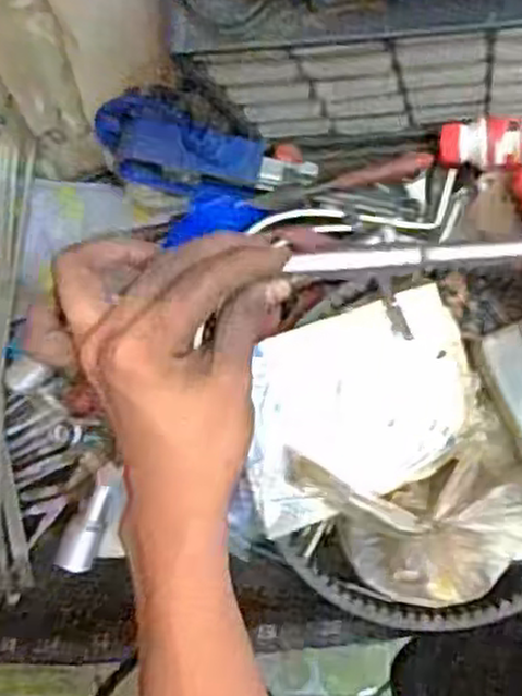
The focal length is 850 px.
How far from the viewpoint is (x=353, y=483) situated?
0.574m

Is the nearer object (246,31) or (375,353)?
(246,31)

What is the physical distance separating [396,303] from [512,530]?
0.176 meters

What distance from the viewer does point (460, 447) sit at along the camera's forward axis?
0.553m

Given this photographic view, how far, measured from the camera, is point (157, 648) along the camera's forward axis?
1.323 ft

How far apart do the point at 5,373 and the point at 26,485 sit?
90 mm

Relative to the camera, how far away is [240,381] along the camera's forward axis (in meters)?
0.413

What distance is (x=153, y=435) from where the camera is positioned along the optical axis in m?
0.391

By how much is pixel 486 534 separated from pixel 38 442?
35.4 cm

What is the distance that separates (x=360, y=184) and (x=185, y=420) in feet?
0.984

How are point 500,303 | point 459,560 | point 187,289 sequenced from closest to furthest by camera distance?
point 187,289, point 459,560, point 500,303

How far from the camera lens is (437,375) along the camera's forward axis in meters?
0.567

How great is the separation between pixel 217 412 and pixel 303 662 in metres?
1.101

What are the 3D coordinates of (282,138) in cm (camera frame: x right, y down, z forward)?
(1.8, -15.2, 62.5)

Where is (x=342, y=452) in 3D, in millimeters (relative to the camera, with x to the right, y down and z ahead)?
(57, 71, 575)

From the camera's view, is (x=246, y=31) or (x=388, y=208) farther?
(x=388, y=208)

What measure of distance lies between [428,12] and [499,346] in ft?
0.732

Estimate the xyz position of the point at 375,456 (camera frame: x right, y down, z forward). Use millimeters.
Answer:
(79, 75, 575)

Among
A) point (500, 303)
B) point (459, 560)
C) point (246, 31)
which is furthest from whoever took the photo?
point (500, 303)

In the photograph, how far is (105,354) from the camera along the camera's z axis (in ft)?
1.278

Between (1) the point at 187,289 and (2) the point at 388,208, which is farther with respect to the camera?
(2) the point at 388,208

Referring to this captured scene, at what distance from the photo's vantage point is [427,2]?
0.444m

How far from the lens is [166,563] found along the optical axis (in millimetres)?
402
